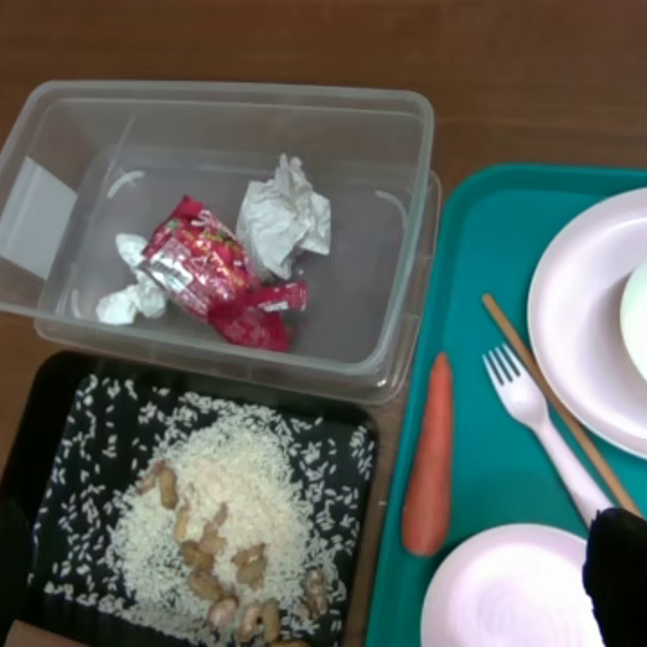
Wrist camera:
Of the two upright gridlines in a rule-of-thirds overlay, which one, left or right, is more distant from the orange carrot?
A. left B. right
A
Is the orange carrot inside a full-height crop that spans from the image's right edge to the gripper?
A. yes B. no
A
